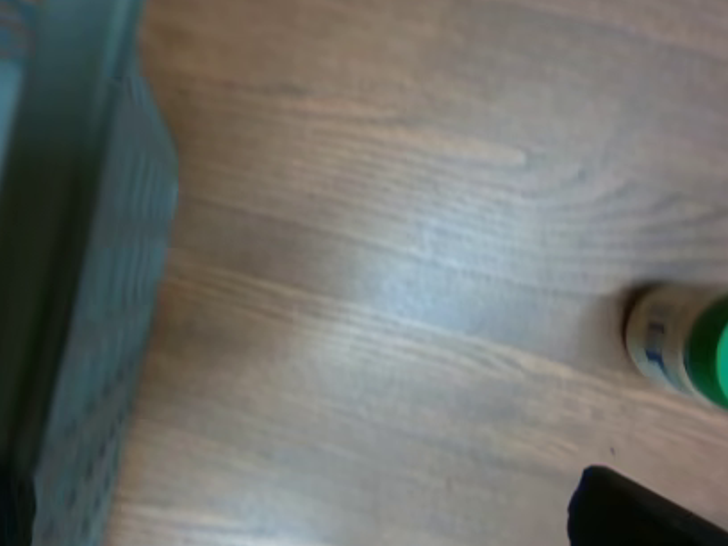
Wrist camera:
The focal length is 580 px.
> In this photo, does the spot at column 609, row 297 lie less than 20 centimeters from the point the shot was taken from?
no
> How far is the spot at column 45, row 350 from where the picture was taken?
10.2 centimeters
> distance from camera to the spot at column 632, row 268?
39.7 centimeters
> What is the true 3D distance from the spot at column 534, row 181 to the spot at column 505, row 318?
9.0 centimeters
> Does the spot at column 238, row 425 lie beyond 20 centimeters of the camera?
yes
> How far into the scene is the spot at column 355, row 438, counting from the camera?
38.3 centimeters
